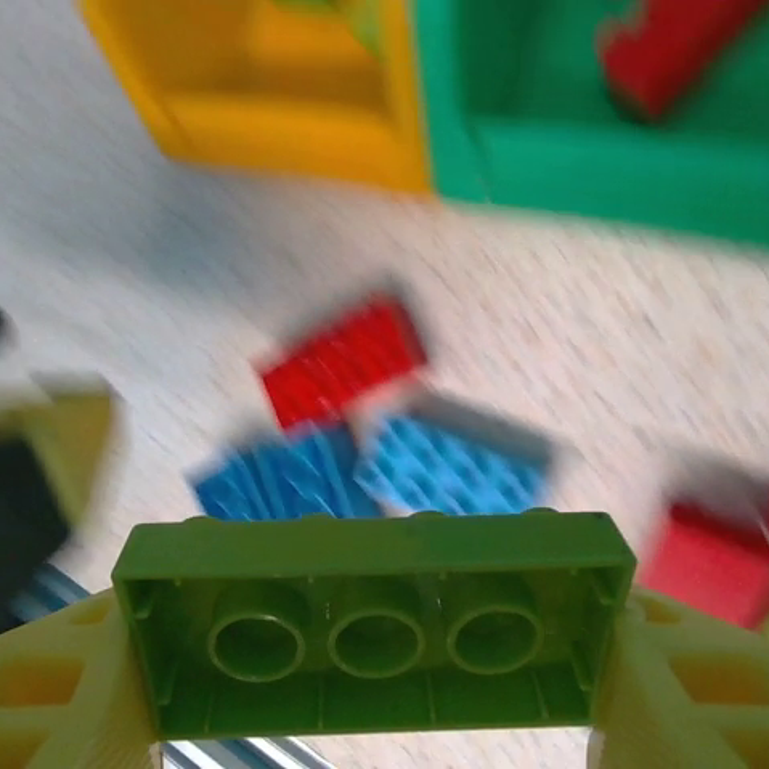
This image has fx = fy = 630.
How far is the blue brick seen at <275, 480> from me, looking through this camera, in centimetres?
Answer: 25.2 centimetres
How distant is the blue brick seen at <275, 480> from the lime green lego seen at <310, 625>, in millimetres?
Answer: 171 millimetres
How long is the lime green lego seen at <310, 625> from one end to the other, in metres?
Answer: 0.059 metres
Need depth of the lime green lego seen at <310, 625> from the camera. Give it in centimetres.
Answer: 8.3 centimetres
